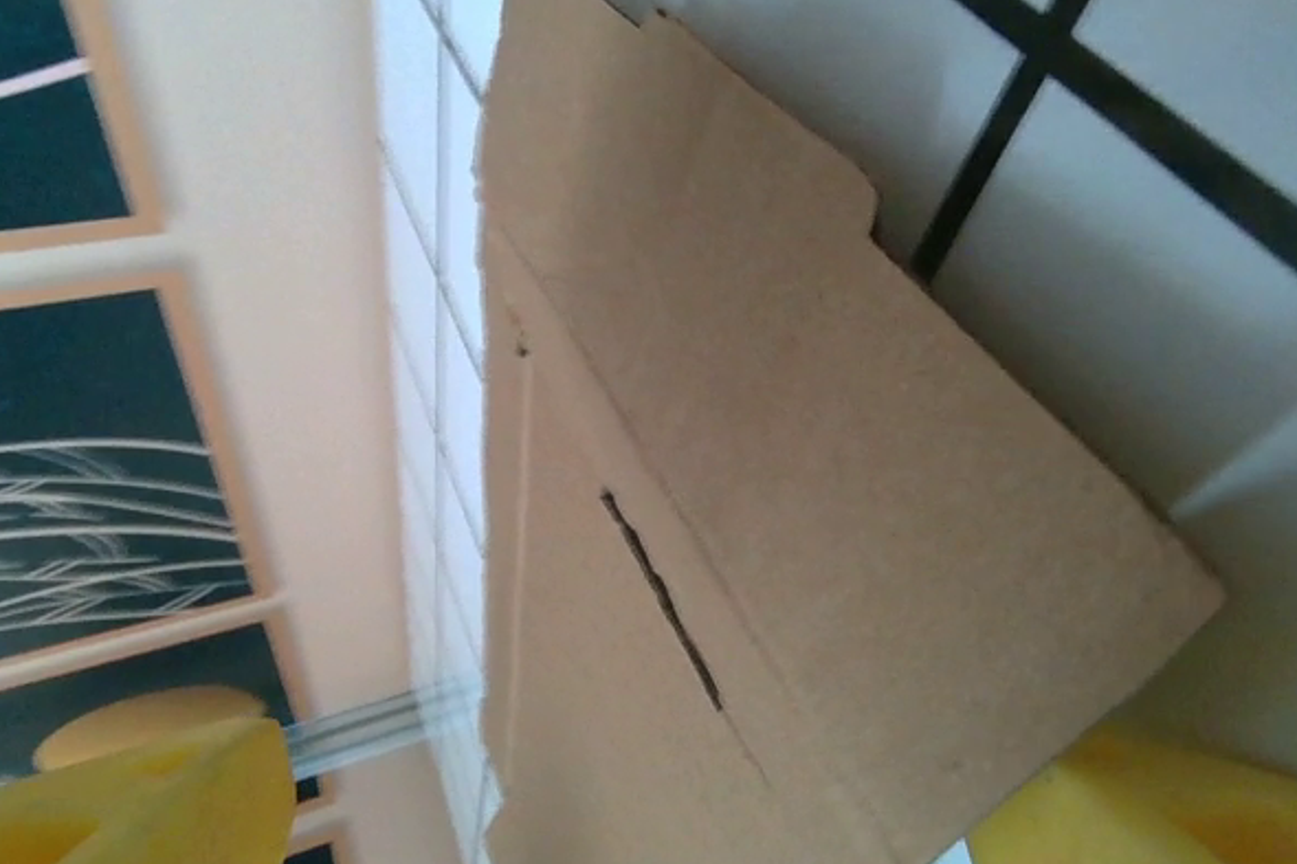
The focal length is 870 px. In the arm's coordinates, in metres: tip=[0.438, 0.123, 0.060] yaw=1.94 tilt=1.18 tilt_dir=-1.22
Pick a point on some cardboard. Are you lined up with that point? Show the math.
Cardboard: pixel (816, 585)
Spot straight below the gripper: (897, 668)
Error right in the image ≈ -0.016 m
Error up in the image ≈ 0.002 m
Image right, in the arm's axes = (cos(yaw), sin(yaw)) = (cos(1.94), sin(1.94)) = (-0.361, 0.933)
Image up, in the arm's axes = (-sin(yaw), cos(yaw)) = (-0.933, -0.361)
Move = error right · image right + error up · image up = -0.016 · (-0.361, 0.933) + 0.002 · (-0.933, -0.361) = (0.004, -0.016) m
New position = tip + move = (0.438, 0.123) + (0.004, -0.016) = (0.442, 0.107) m
Length of the move = √(0.004² + (-0.016)²) = 0.016 m
Lined up (within 0.02 m)? 0.016 < 0.02, so yes
